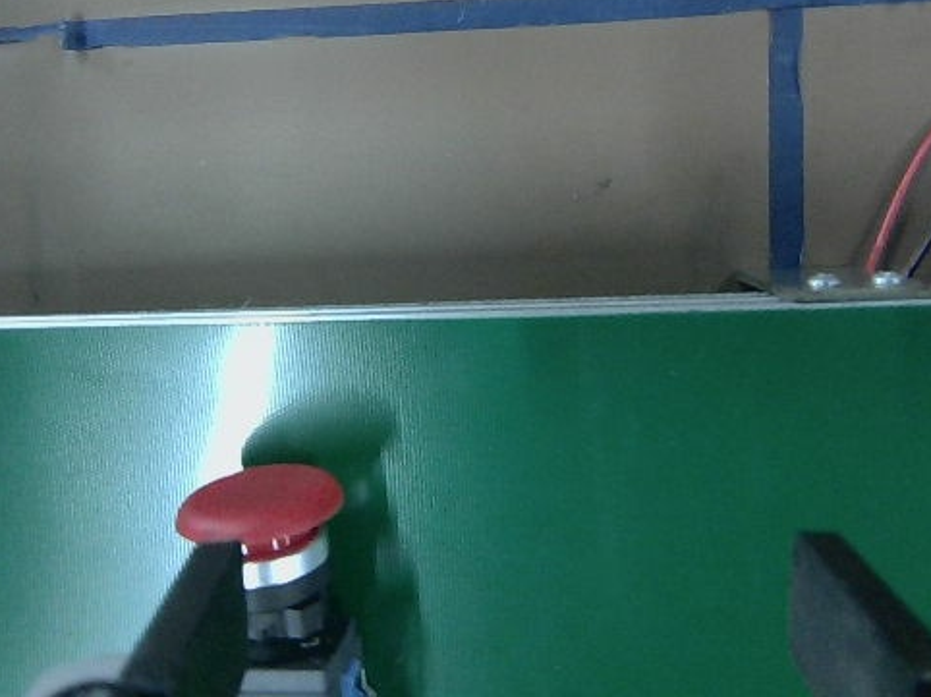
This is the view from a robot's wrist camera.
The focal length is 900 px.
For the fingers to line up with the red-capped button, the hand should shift 0.05 meters left.
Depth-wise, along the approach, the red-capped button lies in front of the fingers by 0.06 meters.
